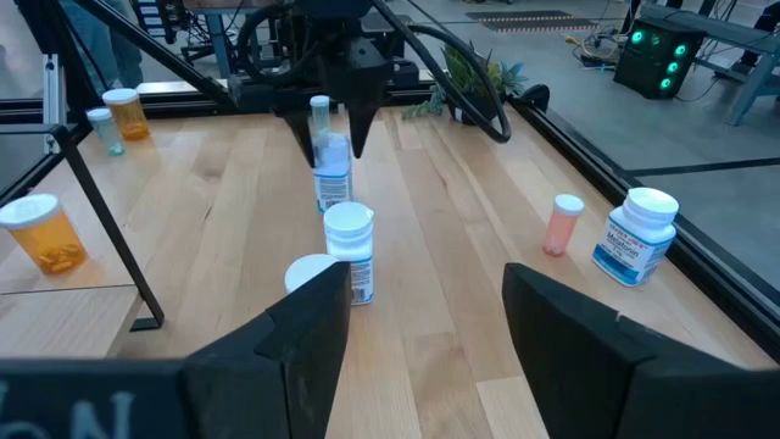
### To line the white cap at (305,264) up vertically with the small pink bottle at (567,209) in the picture, must the white cap at (305,264) slide to the right?
Yes

### Sliding the white bottle at (640,232) straight sideways out of the frame, which way is the shorter trip, right or left?
Right

### Split the photo with one vertical cut so the white cap at (305,264) and the white bottle at (640,232) land in different parts: is the white cap at (305,264) in the right or left part?
Left

### If the small pink bottle at (567,209) got shoved away from the white-capped medicine bottle at (332,171), would it move to the right from the camera's view?
Yes

